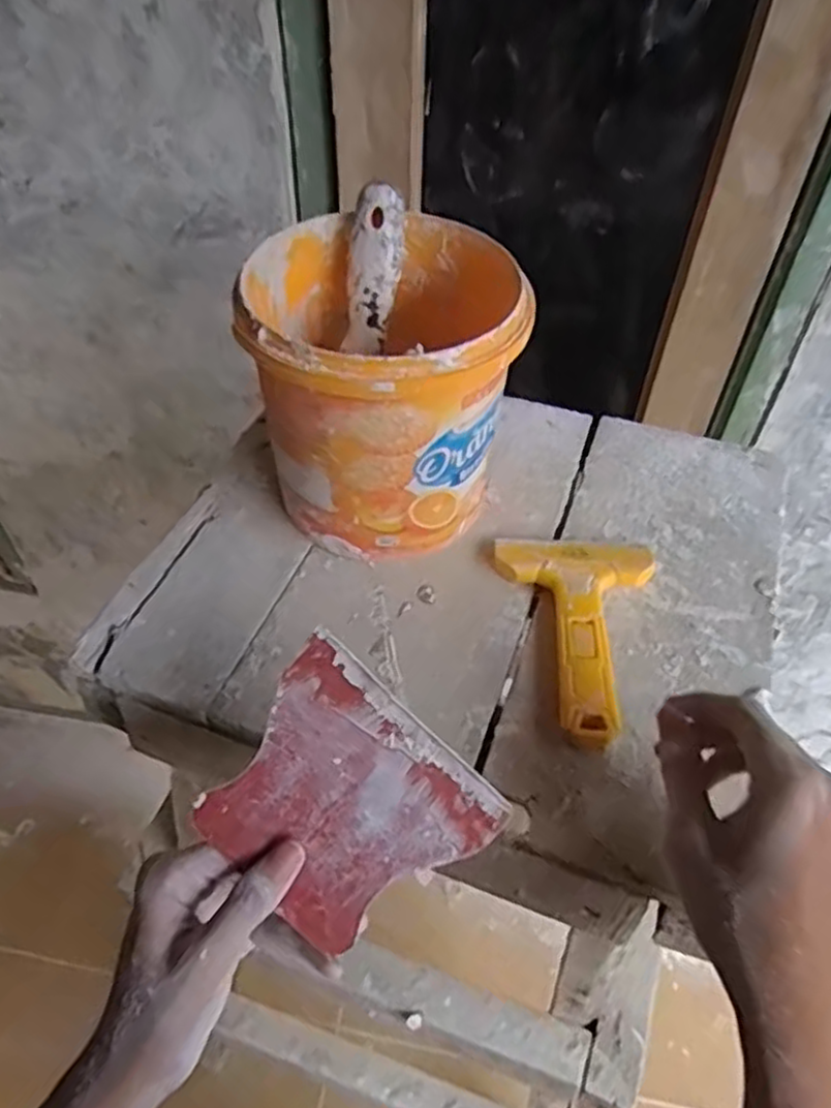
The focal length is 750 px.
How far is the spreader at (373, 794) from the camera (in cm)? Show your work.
Endpoints: (295, 657), (493, 842)
Actual size ≈ 12.4 cm
Size in pixels = √((493 - 295)² + (842 - 657)²) = 271 px
Depth = focal length × actual size / size in pixels = 750 × 12.4 / 271 = 34.3 cm
